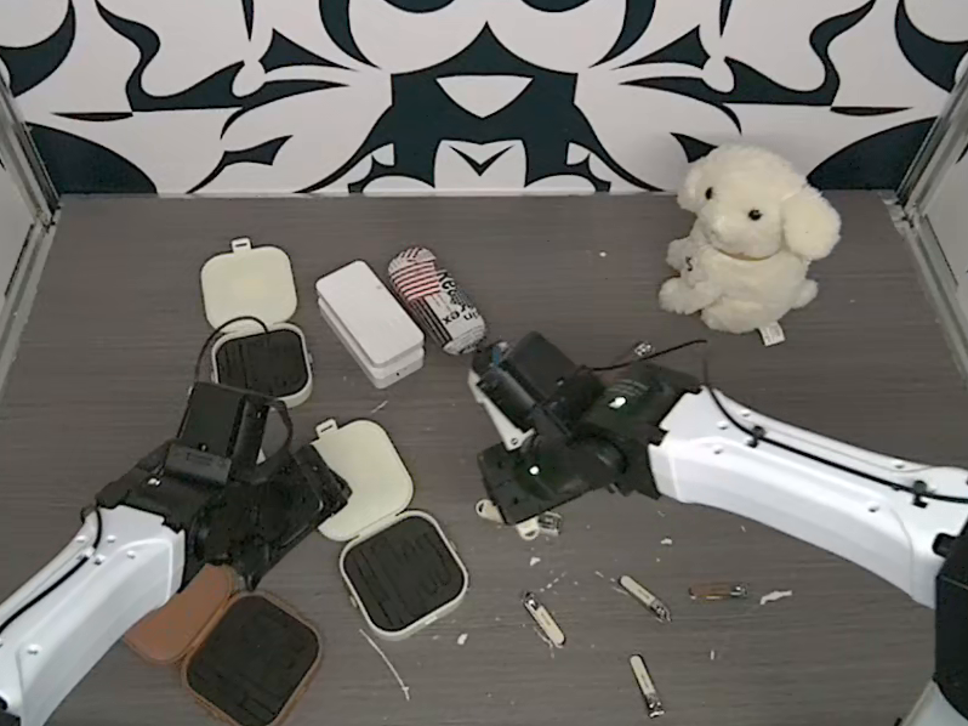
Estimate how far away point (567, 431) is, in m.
0.652
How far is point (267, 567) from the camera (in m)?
0.814
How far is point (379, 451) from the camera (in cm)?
96.8
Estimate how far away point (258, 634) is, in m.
0.861
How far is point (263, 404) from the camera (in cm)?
72.2
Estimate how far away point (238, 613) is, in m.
0.872
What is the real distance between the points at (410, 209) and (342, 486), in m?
0.494
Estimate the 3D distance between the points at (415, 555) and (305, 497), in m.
0.180
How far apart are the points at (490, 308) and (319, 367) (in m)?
0.209
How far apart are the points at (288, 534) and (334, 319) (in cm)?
32.5
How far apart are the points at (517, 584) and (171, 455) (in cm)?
38.5
